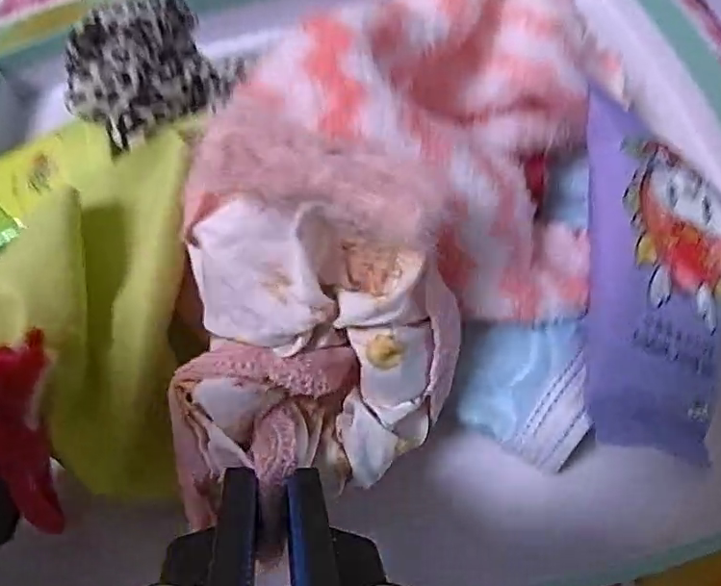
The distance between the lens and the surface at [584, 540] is 144 millimeters.
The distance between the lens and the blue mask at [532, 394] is 141 millimeters.
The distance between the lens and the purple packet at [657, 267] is 139 millimeters.
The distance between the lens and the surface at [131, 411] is 138 millimeters.
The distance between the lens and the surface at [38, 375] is 135 millimeters.
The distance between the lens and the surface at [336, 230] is 113 millimeters.
